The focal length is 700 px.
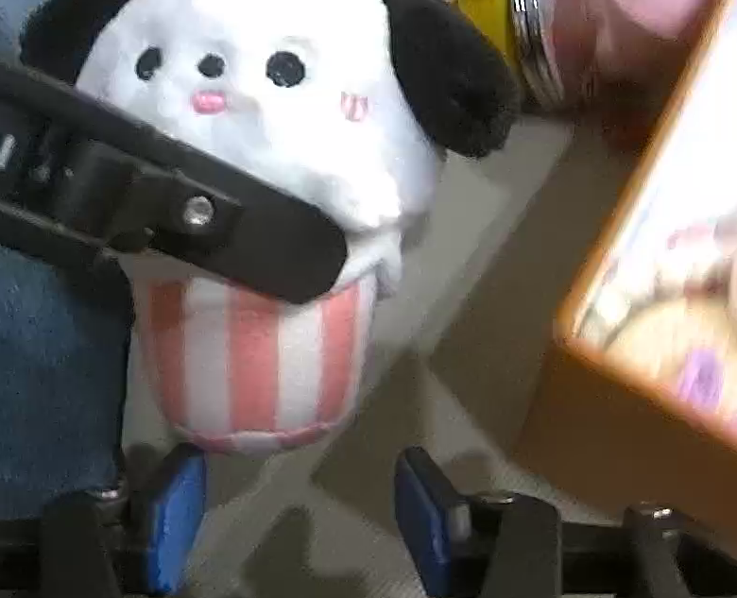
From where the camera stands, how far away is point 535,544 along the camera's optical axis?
0.278ft

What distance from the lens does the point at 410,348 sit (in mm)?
248

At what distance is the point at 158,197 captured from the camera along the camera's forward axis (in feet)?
0.327

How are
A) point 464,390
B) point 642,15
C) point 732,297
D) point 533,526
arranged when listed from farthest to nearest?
point 464,390 → point 642,15 → point 732,297 → point 533,526

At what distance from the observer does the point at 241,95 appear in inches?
4.74

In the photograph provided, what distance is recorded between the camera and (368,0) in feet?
0.423

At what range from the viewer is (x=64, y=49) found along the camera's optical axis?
0.453 feet

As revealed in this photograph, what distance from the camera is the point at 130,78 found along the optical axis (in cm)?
12.2

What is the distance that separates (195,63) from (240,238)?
3.4 cm

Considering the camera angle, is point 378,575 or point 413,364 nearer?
point 378,575

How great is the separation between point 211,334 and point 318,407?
2.9cm

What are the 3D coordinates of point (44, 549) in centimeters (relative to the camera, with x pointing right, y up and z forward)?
(-3.9, -3.1, 7.6)

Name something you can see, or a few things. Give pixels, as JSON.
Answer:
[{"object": "orange box", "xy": [646, 462]}]

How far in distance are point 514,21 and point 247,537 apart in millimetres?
205

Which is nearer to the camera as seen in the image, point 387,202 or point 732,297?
point 387,202

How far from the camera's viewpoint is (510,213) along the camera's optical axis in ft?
0.865

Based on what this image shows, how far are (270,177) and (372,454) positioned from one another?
131 millimetres

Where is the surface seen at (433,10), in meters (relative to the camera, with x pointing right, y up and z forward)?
(0.014, 0.057, 0.130)
